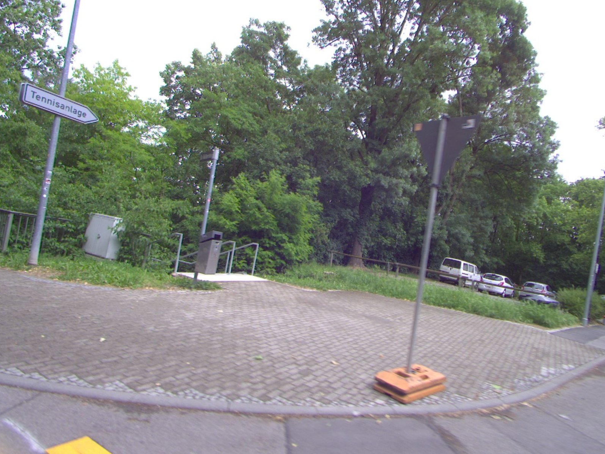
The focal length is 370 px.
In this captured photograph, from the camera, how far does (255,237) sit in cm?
1733

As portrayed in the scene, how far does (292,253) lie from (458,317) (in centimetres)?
765

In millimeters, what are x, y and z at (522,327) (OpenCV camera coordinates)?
(5680, 2501, 9279)

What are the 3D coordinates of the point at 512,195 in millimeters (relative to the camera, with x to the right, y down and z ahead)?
(17978, -2573, 30973)

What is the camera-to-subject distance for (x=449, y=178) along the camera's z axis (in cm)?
406

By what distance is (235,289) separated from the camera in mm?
8235

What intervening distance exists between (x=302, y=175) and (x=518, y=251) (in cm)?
5393

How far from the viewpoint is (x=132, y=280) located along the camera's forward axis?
7.38 metres

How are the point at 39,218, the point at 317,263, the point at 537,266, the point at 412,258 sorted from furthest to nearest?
the point at 537,266
the point at 412,258
the point at 317,263
the point at 39,218

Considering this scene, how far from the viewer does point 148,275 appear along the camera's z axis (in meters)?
8.75

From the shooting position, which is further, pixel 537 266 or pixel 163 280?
pixel 537 266

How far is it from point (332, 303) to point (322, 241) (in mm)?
9711

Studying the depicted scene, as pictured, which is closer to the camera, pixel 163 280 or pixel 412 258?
pixel 163 280

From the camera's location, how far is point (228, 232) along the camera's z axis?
1669cm

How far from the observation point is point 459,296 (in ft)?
39.5

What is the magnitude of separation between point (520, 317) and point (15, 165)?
24700mm

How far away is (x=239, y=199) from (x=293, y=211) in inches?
87.9

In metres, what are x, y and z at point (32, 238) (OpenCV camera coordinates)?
(-6.34, 0.27, 9.16)

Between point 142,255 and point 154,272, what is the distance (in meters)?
0.54

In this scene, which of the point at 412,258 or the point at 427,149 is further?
the point at 412,258

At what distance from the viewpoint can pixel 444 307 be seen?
36.4 ft

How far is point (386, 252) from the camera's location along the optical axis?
25823 millimetres

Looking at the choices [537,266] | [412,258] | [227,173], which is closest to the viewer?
[227,173]
